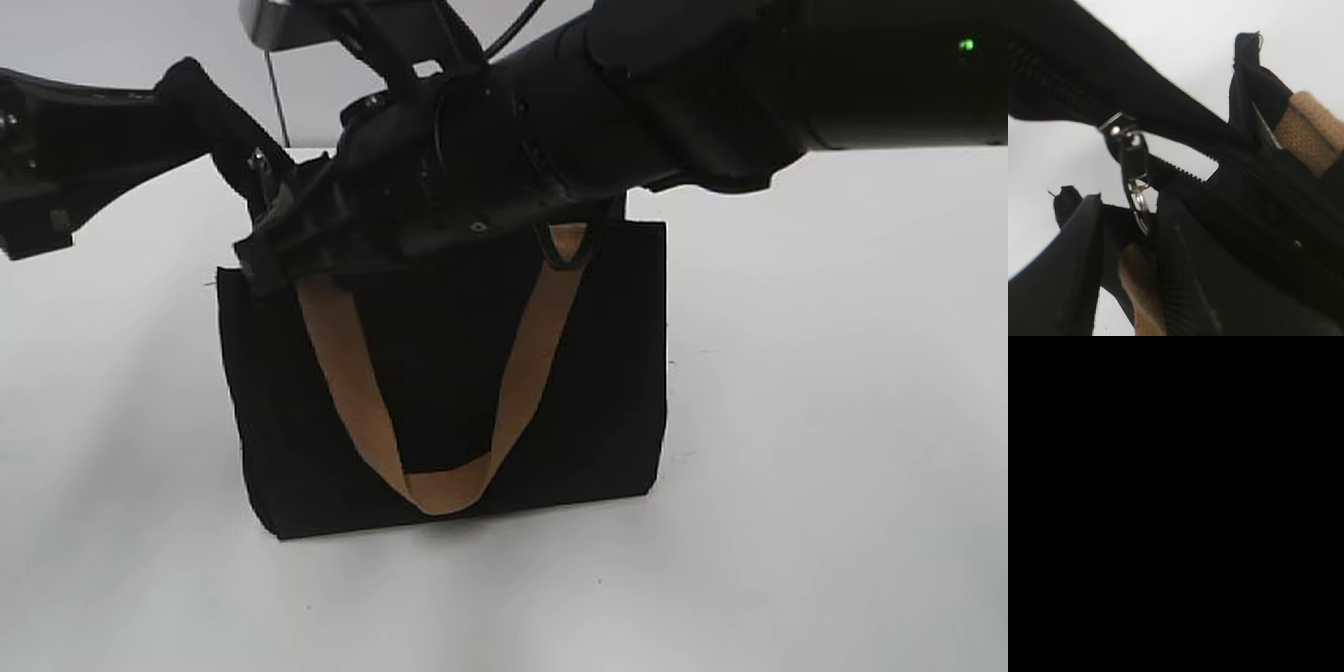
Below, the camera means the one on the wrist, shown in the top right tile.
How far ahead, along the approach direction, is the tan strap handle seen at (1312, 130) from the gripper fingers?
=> Still 0.026 meters.
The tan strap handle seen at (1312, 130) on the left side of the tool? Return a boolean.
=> False
